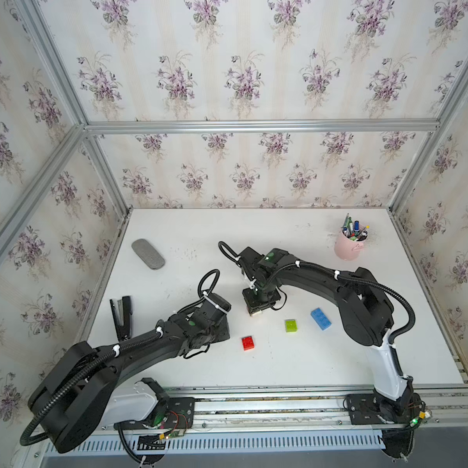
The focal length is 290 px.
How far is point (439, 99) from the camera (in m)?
0.92
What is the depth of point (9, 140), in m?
0.68
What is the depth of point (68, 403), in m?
0.41
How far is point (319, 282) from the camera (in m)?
0.58
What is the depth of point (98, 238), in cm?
108.1
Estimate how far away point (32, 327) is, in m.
0.75
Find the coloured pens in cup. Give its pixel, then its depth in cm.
(351, 229), 102.7 cm
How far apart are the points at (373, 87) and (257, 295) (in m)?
0.74
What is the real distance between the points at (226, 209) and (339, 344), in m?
0.70
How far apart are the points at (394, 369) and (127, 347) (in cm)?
53.3
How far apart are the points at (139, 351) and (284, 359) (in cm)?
47.0
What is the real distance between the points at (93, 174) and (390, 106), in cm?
106.6
